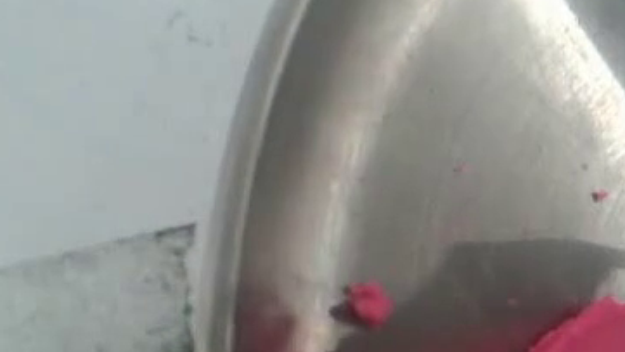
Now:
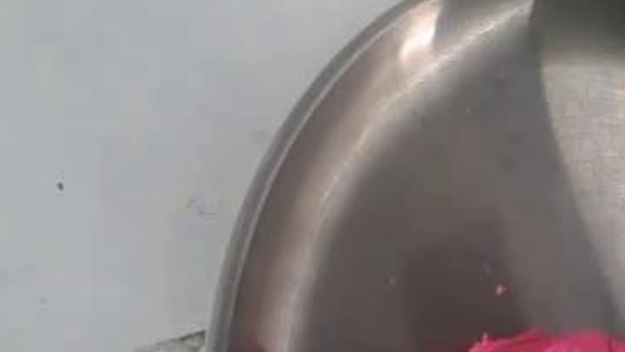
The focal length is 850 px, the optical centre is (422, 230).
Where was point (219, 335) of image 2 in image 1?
[225, 231]
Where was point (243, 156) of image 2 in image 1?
out of view
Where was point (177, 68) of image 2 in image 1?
out of view
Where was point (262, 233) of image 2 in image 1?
[295, 73]
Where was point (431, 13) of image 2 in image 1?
out of view
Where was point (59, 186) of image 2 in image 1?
out of view
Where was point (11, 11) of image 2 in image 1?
out of view
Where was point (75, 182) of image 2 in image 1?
out of view
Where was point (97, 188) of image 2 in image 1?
out of view
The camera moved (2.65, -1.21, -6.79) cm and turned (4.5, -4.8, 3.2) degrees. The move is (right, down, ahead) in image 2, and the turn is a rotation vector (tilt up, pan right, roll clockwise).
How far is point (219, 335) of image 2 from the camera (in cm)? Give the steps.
In image 1: (225, 231)
Lens distortion: small
Corrected for the turn = (225, 231) rotated by (-4.5, 4.8, -3.2) degrees = (300, 306)
Shift in x = 300 - 219 = 81 px
Pixels from centre = 300 - 422 = -122 px
Depth = (focal length * move right - pixels from centre * move ahead) / shift = (850 * 2.65 - (-122) * (-6.79)) / 81 = (2252.5 - 828.38) / 81 = 1424.12 / 81 = 17.6 cm
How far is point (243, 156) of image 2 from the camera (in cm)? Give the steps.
In image 1: out of view, so can't triangulate
Depth by eye ≈ 20.1 cm
